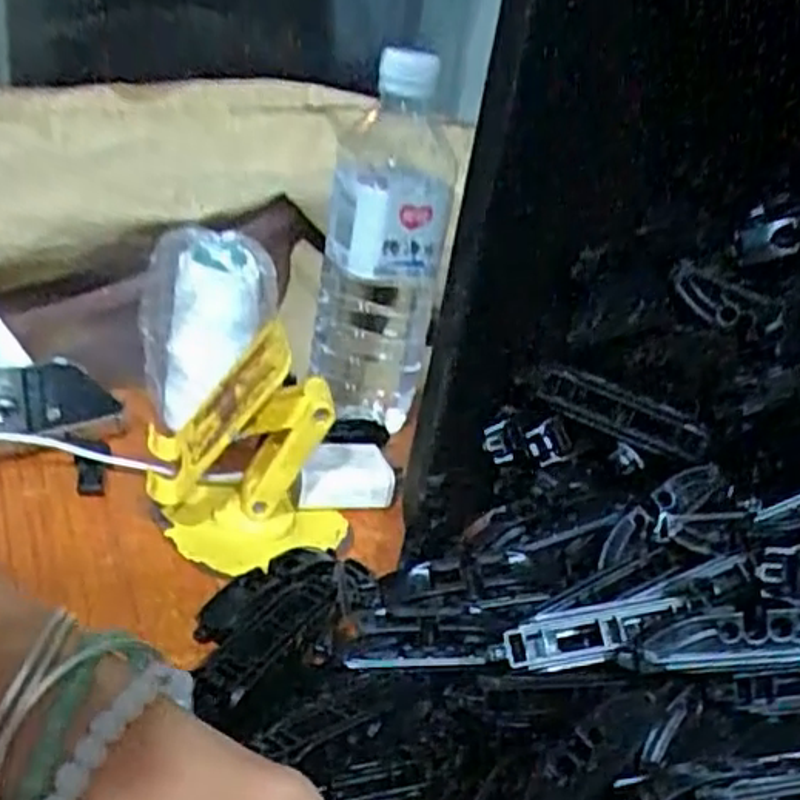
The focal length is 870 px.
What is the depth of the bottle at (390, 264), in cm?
52.1
